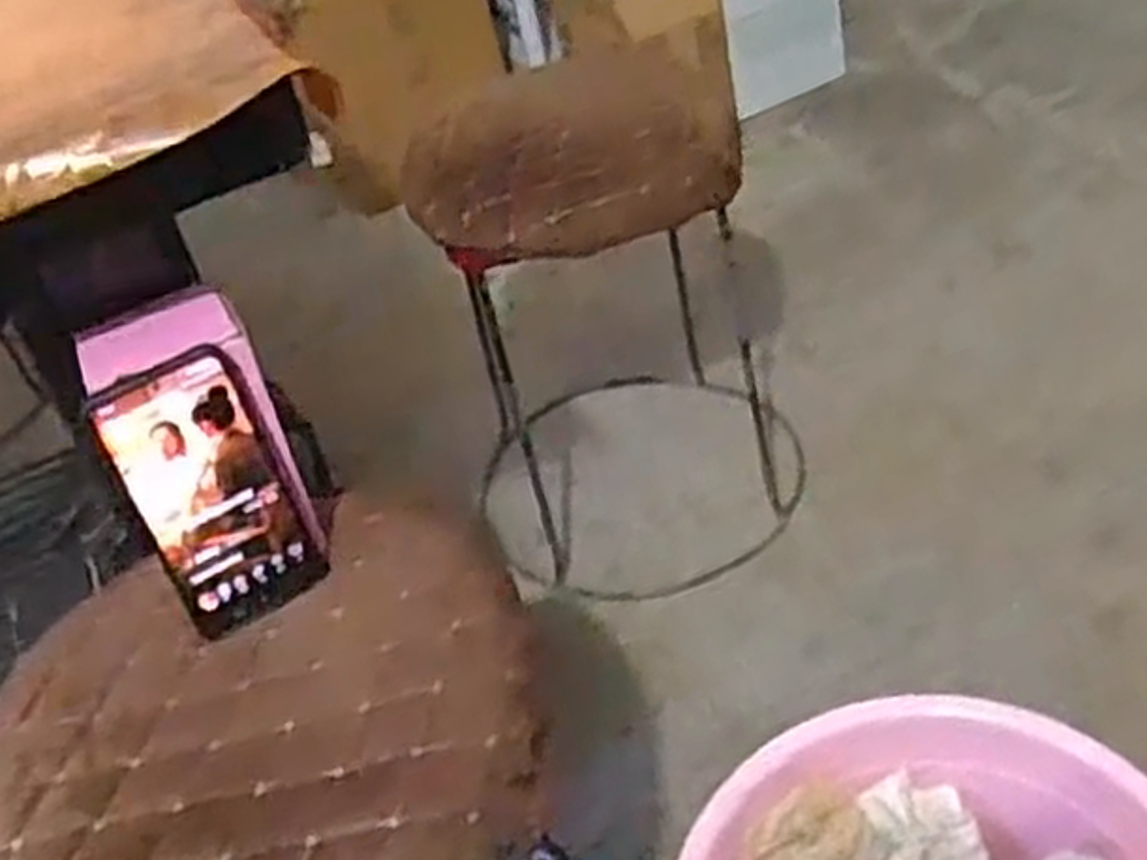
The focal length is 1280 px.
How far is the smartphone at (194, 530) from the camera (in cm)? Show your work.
Edges: (152, 369), (268, 613)
True size parallel to the image plane ≈ 14.5 cm
Size in pixels = √((268 − 152)² + (613 − 369)²) = 270 px
Distance = focal length × true size ÷ size in pixels = 1280 × 14.5 ÷ 270 = 68.7 cm
